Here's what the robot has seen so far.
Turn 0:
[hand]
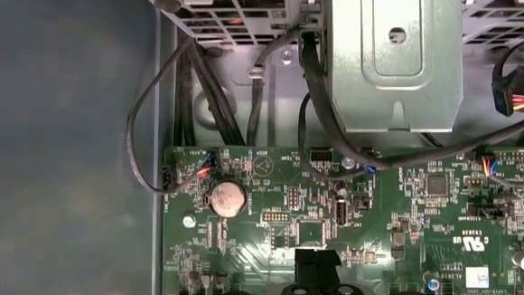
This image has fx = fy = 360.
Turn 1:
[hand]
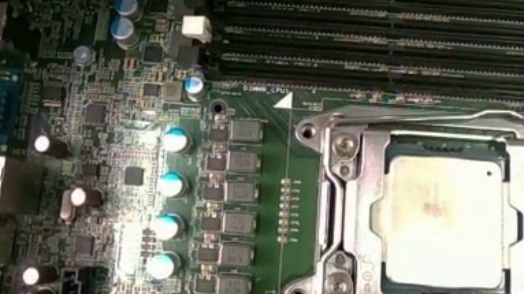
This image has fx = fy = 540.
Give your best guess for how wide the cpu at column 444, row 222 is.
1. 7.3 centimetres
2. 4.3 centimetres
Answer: 2
